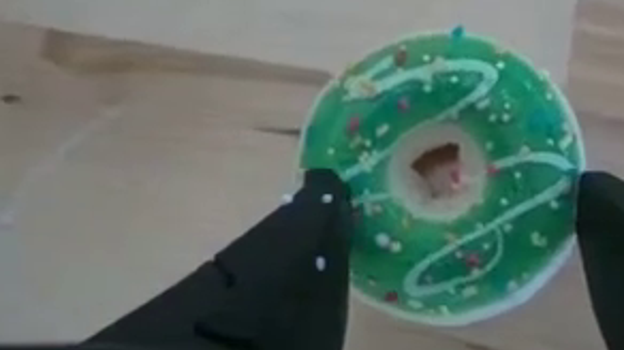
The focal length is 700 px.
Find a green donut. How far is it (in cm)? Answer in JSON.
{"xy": [443, 124], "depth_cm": 10.8}
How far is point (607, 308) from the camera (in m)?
0.094
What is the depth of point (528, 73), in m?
0.110
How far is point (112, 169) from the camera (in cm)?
14.2
